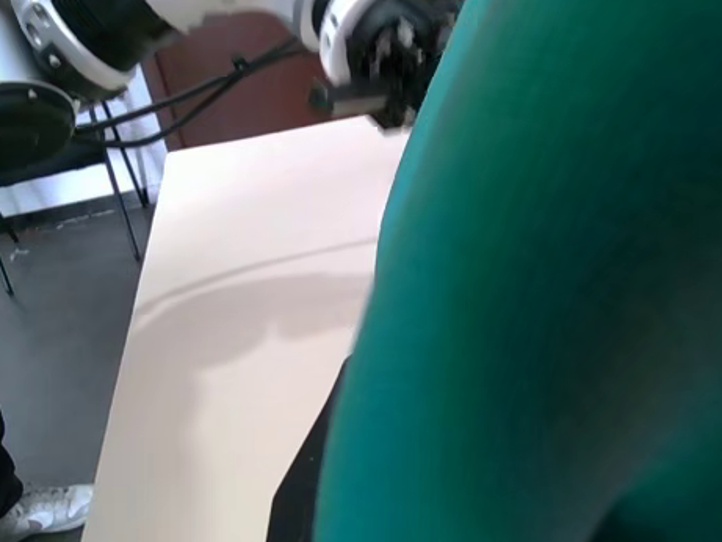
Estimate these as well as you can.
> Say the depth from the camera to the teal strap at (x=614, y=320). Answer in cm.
Estimated at 5.7 cm.
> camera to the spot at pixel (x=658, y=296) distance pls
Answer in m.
About 0.056 m from the camera.
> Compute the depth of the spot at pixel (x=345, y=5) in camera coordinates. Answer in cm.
Approximately 27.2 cm.
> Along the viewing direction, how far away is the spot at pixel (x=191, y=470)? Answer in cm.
Depth: 28.8 cm.
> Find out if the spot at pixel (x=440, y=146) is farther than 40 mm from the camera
Yes
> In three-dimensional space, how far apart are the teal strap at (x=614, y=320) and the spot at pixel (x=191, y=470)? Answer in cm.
~26.9 cm
